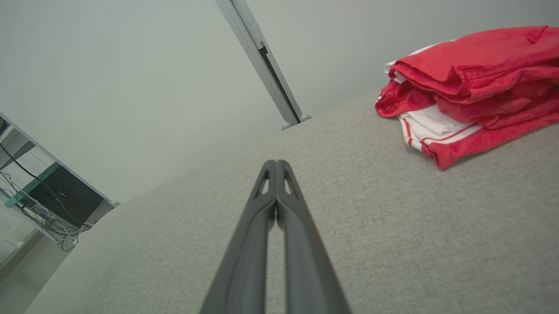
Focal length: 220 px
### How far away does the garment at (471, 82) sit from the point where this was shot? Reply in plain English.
From the viewpoint of this photo, the garment at (471, 82) is 178 millimeters away.

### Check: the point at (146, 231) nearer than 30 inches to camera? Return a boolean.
True

